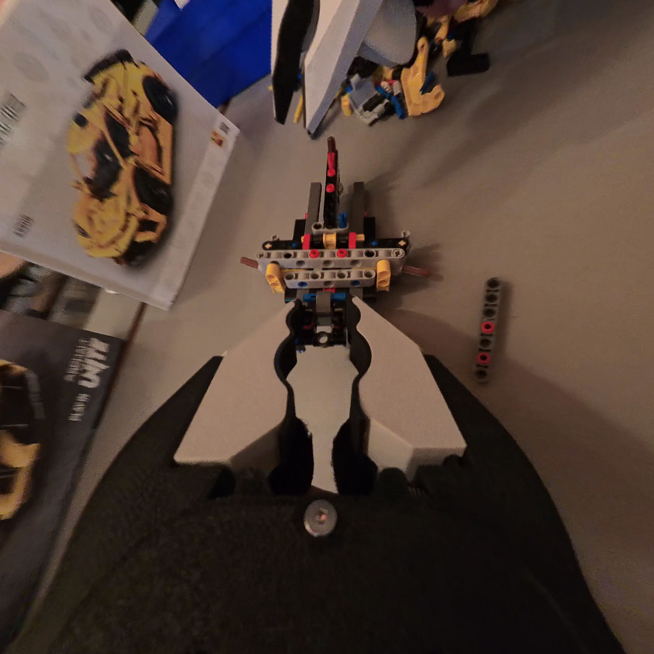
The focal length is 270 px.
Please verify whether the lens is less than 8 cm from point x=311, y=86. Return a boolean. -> false
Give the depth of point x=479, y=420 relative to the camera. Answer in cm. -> Approximately 7.2 cm.
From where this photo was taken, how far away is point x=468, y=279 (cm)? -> It's about 15.8 cm away.
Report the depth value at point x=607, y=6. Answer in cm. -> About 16.7 cm.
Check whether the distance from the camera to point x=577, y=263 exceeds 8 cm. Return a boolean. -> true
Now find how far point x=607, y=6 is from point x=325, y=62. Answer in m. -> Roughly 0.186 m.
